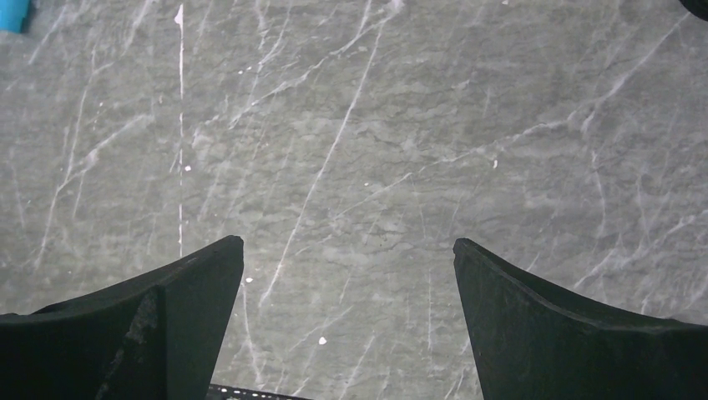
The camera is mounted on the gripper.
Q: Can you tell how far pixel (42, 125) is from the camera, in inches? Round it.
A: 17 inches
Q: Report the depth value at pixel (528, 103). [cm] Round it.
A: 35 centimeters
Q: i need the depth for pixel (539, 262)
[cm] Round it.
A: 36 centimeters
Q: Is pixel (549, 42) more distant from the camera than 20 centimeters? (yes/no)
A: Yes
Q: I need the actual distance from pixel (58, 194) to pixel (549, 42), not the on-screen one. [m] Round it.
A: 0.57 meters
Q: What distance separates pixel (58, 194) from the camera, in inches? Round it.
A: 17 inches
